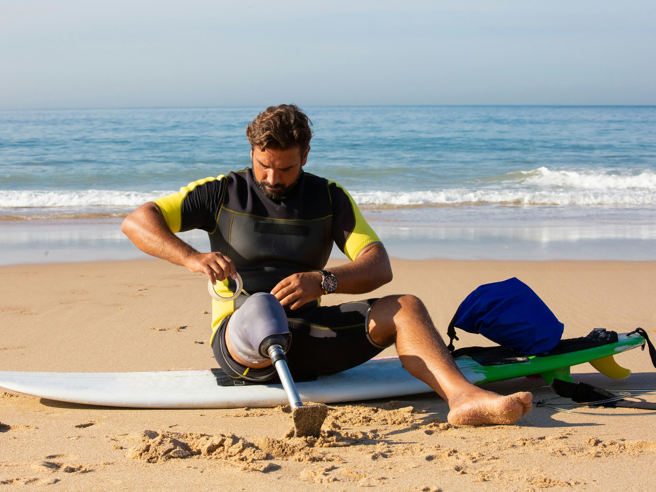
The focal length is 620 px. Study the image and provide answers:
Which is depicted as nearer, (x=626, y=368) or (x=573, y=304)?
(x=626, y=368)

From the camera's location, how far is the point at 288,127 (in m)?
2.72

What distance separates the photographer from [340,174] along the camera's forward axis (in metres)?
15.9

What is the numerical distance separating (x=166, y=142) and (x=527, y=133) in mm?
15756

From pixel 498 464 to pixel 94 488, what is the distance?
4.42 ft

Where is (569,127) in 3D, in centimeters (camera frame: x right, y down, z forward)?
(1246, -611, 3167)

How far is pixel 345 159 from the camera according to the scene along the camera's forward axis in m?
18.6

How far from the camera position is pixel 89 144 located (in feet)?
69.0

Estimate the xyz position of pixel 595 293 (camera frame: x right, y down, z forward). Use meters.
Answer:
(2.22, 0.39, 5.12)

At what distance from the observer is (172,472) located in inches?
80.8

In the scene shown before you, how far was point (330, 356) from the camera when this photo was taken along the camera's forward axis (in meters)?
2.80

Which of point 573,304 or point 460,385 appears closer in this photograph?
point 460,385

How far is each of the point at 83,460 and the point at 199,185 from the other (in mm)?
1314

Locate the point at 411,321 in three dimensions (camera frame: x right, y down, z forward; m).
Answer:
(0.35, 0.32, 2.62)

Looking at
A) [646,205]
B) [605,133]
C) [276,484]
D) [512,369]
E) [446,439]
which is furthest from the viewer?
[605,133]

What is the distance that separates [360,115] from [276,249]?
4088 centimetres

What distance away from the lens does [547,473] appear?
6.84 ft

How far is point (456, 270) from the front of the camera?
231 inches

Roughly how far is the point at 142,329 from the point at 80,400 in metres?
1.35

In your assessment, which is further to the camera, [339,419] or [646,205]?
[646,205]

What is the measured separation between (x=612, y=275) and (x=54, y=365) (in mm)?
4718

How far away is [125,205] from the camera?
36.1ft

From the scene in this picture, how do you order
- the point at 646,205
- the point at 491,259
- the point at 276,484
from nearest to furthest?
1. the point at 276,484
2. the point at 491,259
3. the point at 646,205
